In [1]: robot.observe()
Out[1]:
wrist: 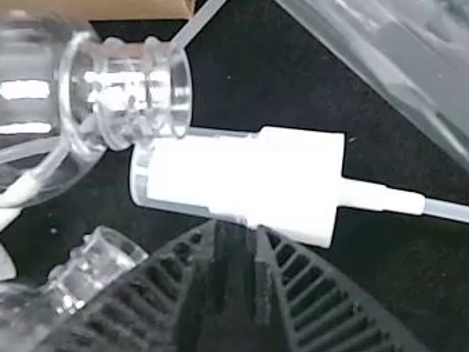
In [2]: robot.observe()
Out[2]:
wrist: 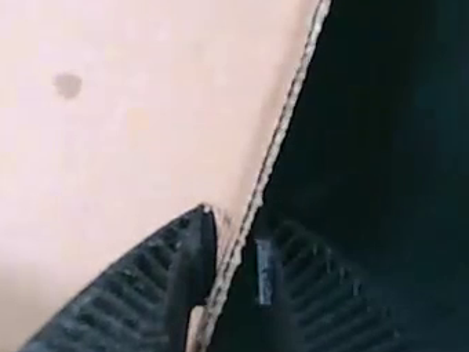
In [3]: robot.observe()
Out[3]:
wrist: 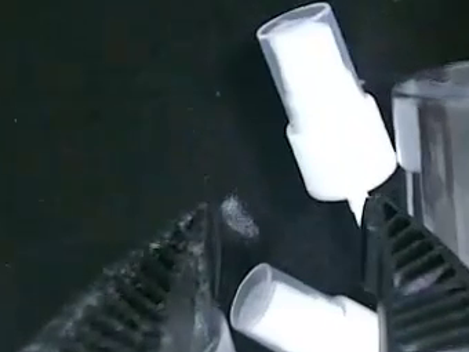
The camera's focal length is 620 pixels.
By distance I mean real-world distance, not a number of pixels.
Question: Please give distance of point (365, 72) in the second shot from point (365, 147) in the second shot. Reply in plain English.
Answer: Estimated: 0.020 meters.

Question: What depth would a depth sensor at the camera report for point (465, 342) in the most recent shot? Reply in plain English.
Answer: Close to 0.091 meters.

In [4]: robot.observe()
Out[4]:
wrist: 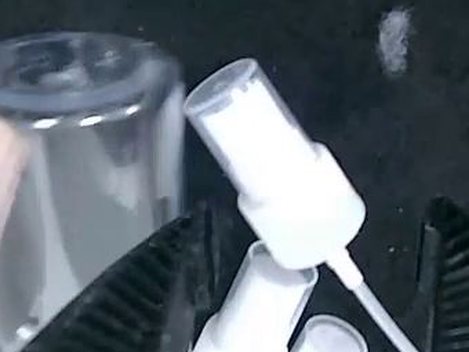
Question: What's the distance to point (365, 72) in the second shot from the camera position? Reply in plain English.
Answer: Around 0.169 meters.

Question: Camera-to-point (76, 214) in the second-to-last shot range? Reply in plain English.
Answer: It's roughly 0.162 meters from the lens.

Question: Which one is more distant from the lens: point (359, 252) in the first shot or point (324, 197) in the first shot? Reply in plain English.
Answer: Probably point (359, 252) in the first shot.

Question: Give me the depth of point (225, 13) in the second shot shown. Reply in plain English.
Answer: It's roughly 0.167 meters from the lens.

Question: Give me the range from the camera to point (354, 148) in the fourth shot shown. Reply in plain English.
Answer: About 0.144 meters from the camera.

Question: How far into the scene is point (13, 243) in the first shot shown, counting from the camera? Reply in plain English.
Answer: Its depth is about 0.187 meters.

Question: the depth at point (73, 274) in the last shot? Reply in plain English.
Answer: Somewhere near 0.146 meters.

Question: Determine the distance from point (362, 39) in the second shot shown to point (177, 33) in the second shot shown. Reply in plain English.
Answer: It's about 0.051 meters.

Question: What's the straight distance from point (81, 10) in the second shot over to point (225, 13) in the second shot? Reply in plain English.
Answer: The distance is about 0.040 meters.

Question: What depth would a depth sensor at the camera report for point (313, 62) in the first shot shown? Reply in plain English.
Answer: Depth: 0.175 meters.

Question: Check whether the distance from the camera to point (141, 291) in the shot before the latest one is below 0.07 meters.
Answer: No.

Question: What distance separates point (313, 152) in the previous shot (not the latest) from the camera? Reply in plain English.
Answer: Around 0.145 meters.

